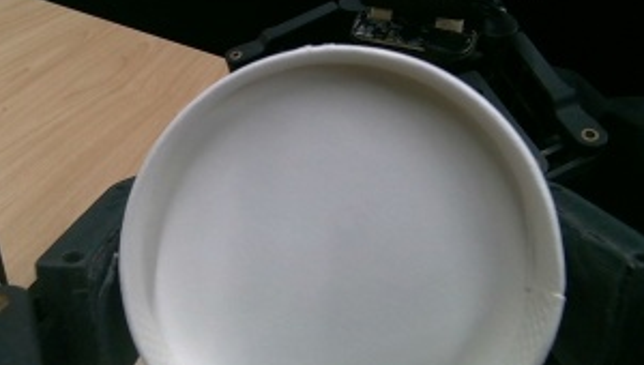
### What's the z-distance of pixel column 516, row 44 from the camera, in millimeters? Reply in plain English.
From the lens, pixel column 516, row 44 is about 176 mm away.

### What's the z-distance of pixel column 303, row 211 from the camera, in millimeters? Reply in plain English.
From the lens, pixel column 303, row 211 is about 79 mm away.

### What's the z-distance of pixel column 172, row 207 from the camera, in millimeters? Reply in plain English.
From the lens, pixel column 172, row 207 is about 79 mm away.

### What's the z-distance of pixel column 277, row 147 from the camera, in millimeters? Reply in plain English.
From the lens, pixel column 277, row 147 is about 79 mm away.

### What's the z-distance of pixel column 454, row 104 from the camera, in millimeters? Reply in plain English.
From the lens, pixel column 454, row 104 is about 77 mm away.

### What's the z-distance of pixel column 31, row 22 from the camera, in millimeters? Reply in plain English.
From the lens, pixel column 31, row 22 is about 477 mm away.

